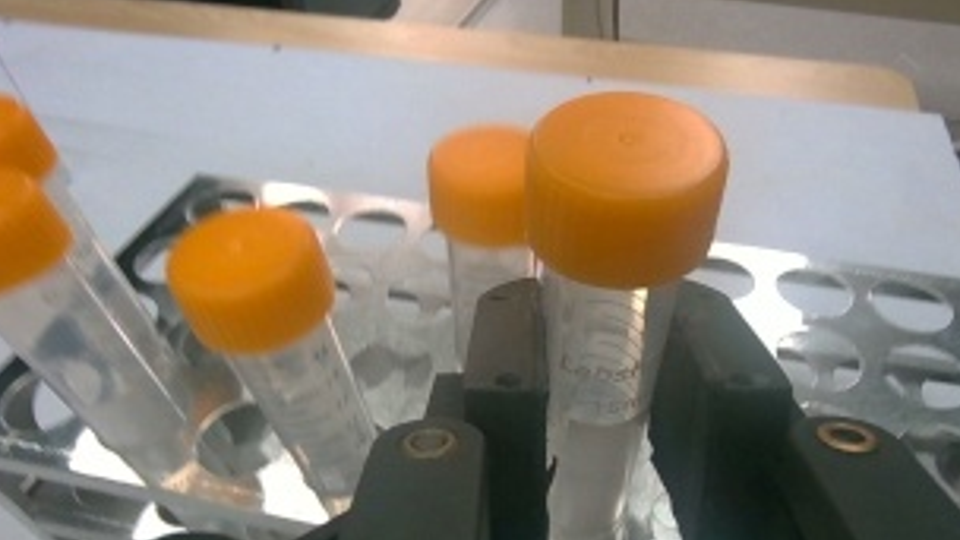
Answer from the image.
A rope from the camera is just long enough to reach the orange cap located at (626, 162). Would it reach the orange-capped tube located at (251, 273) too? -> No
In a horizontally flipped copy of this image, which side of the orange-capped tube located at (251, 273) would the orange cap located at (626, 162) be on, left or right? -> Left
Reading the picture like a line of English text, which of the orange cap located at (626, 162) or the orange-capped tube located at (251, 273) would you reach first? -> The orange-capped tube
